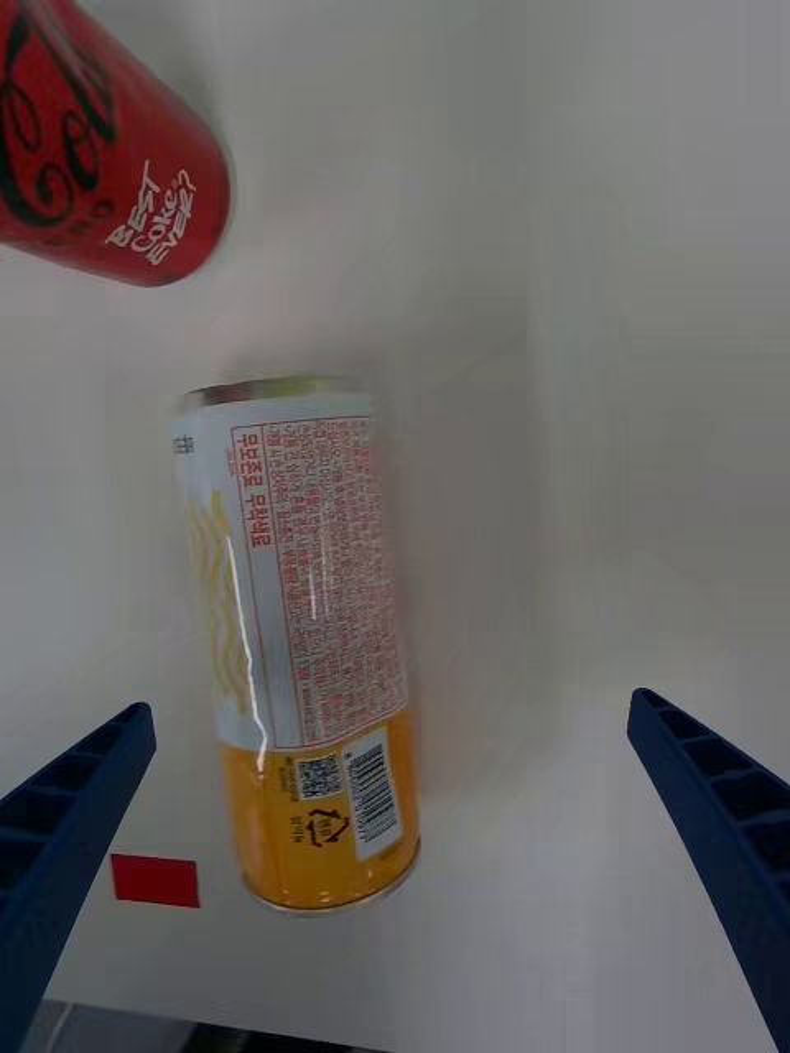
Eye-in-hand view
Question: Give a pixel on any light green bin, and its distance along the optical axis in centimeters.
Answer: Not found.

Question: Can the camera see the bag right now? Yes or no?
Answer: No.

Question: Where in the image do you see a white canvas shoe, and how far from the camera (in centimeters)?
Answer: No white canvas shoe in view.

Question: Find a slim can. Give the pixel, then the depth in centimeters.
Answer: (x=305, y=642), 15.2cm

